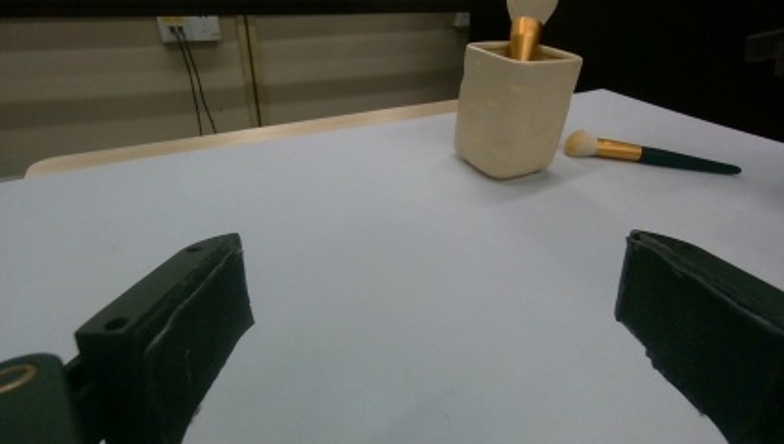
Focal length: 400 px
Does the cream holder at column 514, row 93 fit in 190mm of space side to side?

Yep.

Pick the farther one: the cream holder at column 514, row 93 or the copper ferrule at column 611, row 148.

The copper ferrule.

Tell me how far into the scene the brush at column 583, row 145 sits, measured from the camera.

430mm.

